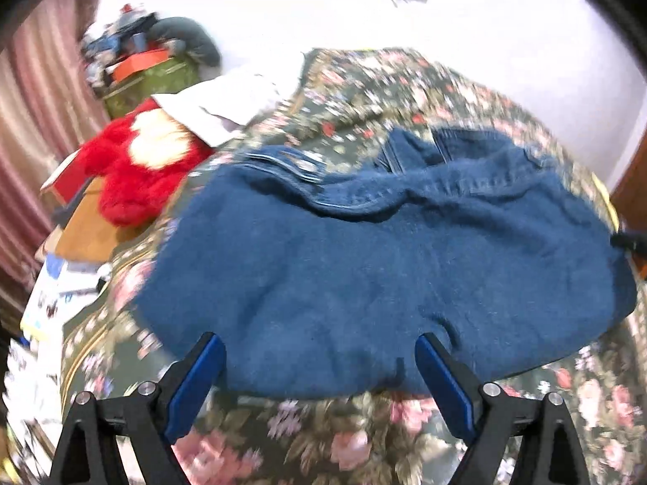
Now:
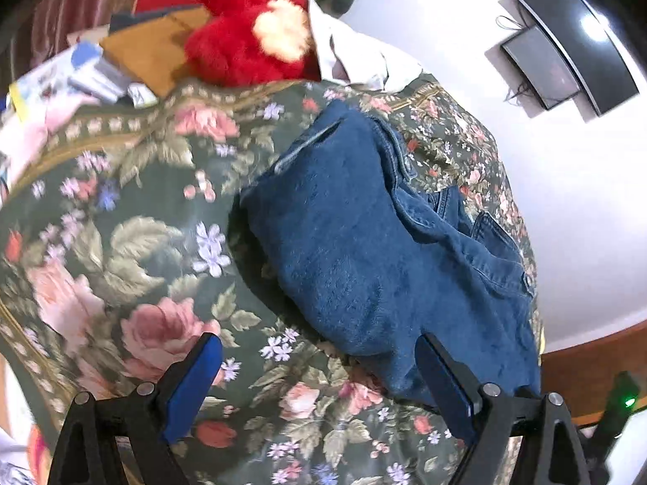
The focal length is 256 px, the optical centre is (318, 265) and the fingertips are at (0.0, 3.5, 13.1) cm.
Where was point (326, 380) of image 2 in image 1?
[364, 419]
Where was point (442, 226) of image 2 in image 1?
[402, 181]
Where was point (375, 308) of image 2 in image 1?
[335, 349]
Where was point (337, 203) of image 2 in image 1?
[240, 277]
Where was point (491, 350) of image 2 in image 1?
[545, 262]
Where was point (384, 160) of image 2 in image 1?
[277, 186]
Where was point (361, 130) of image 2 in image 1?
[234, 181]
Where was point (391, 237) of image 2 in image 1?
[335, 250]
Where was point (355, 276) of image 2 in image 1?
[289, 336]
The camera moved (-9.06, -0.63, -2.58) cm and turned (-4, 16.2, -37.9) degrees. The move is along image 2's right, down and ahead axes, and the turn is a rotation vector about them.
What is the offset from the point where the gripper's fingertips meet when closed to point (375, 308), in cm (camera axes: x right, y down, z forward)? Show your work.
Same point in image 1: (335, 349)
Lens distortion: small
Without the rotation = (335, 349) rotated by (4, -16.2, 37.9) degrees = (215, 303)
Shift in x = 215 - 375 = -160 px
Pixels from centre = 215 - 318 = -103 px
Depth = (focal length × move right - pixels from centre × move ahead) / shift = (256 × (-9.06) - (-103) × (-2.58)) / (-160) = (-2319.36 - 265.74) / (-160) = -2585.1 / (-160) = 16.2 cm
Right of the camera = (x - centre x) × depth / focal length = (375 - 318) × 16.2 / 256 = 3.6 cm
Down from the camera = (y - centre y) × depth / focal length = (308 - 265) × 16.2 / 256 = 2.7 cm
Offset = (right, down, depth) - fingertips = (3.6, 2.7, 16.2) - (0.0, 3.5, 13.1) = (3.6, -0.8, 3.1) cm
If I closed now, would that point be between the fingertips? no
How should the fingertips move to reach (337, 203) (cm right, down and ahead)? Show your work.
Same point in image 1: (240, 277)
Lens distortion: small
Without the rotation = (240, 277) rotated by (4, -16.2, 37.9) degrees = (173, 178)
Shift in x = 173 - 337 = -164 px
Pixels from centre = 173 - 318 = -145 px
Depth = (focal length × move right - pixels from centre × move ahead) / shift = (256 × (-9.06) - (-145) × (-2.58)) / (-164) = (-2319.36 - 374.1) / (-164) = -2693.46 / (-164) = 16.4 cm
Right of the camera = (x - centre x) × depth / focal length = (337 - 318) × 16.4 / 256 = 1.2 cm
Down from the camera = (y - centre y) × depth / focal length = (203 - 265) × 16.4 / 256 = -4.0 cm
Offset = (right, down, depth) - fingertips = (1.2, -4.0, 16.4) - (0.0, 3.5, 13.1) = (1.2, -7.5, 3.3) cm
If I closed now, would that point be between the fingertips? no
